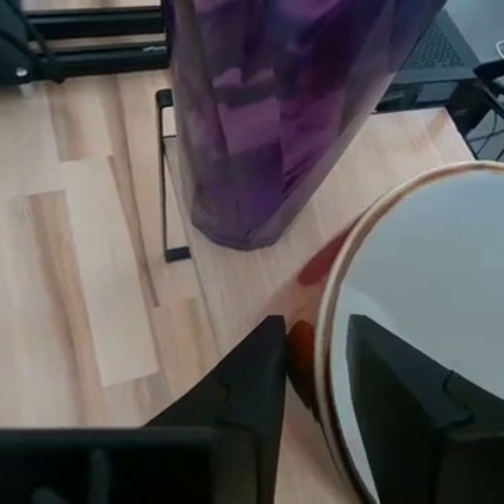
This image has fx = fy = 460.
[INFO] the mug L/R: Right.
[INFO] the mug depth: 130 millimeters.
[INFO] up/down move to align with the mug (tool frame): 7 millimeters up.
